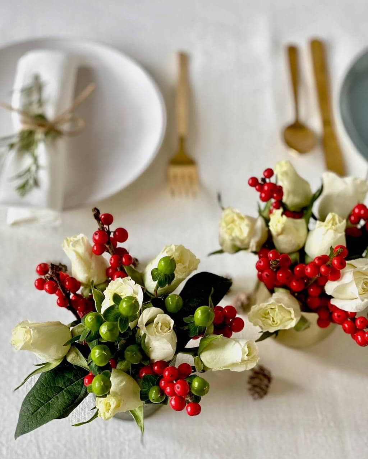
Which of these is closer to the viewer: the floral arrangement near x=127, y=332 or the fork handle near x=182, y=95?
floral arrangement
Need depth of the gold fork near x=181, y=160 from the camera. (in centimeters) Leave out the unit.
75.9
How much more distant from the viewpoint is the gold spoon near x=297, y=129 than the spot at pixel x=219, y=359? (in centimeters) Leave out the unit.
26.8
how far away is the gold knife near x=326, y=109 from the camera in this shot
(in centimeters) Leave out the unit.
79.3
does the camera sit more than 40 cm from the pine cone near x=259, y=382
Yes
